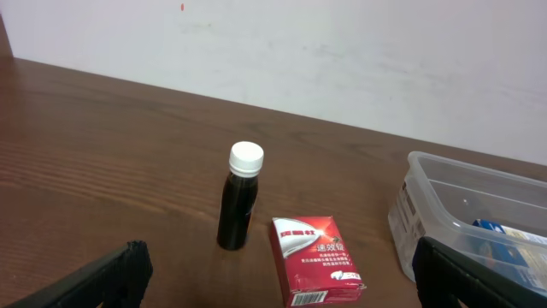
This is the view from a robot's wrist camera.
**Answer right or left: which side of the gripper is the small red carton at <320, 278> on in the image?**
right

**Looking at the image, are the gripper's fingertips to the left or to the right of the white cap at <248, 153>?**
right

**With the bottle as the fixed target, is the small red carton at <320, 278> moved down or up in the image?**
up

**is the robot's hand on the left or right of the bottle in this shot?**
right

